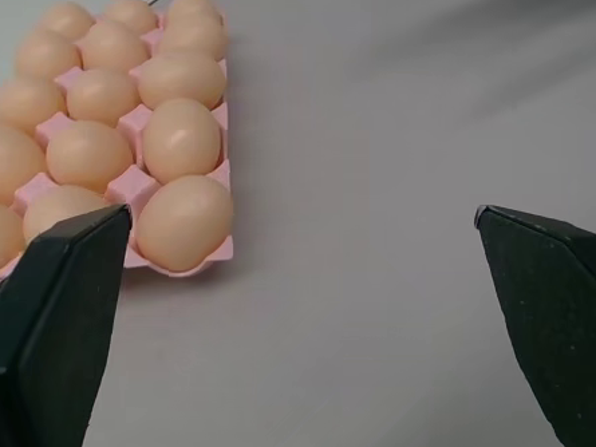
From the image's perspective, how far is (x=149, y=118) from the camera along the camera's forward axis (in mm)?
270

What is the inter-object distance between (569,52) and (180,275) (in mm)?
312

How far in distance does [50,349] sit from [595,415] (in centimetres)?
7.2

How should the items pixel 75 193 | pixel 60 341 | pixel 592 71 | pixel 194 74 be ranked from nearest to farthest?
pixel 60 341
pixel 75 193
pixel 194 74
pixel 592 71

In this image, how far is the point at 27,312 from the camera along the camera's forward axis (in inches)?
2.47

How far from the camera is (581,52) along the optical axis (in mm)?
371

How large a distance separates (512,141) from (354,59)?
4.77 inches

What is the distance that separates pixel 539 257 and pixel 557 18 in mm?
388

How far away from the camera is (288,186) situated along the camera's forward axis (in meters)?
0.287

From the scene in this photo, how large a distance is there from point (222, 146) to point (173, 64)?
5.3cm

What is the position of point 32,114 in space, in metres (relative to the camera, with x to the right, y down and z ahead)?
(-0.141, -0.058, 0.266)

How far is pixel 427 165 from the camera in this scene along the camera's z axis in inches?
11.65

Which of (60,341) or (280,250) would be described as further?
(280,250)

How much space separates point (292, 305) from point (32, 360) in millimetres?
179

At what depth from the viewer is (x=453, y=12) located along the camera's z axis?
0.410m

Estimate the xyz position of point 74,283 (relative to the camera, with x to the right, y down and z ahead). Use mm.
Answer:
(-31, 8, 72)

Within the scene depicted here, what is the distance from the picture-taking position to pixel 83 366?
0.075 metres

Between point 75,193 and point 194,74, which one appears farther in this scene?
point 194,74

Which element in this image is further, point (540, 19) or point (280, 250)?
point (540, 19)

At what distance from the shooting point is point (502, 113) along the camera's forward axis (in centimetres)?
32.7

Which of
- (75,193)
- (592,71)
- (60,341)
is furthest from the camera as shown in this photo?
(592,71)

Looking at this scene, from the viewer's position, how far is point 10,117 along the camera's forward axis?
26.4cm

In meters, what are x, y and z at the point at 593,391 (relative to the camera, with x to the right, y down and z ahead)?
(0.039, 0.022, 0.074)
